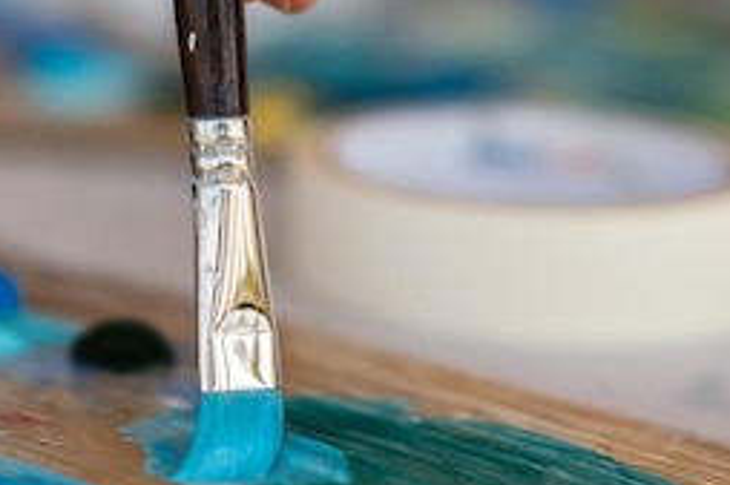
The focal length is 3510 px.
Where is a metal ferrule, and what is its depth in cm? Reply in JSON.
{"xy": [231, 262], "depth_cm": 64.0}
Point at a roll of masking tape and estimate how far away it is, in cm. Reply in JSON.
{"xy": [538, 225], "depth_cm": 75.0}
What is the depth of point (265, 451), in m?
0.63
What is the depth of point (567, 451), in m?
0.65
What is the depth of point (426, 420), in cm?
66.9
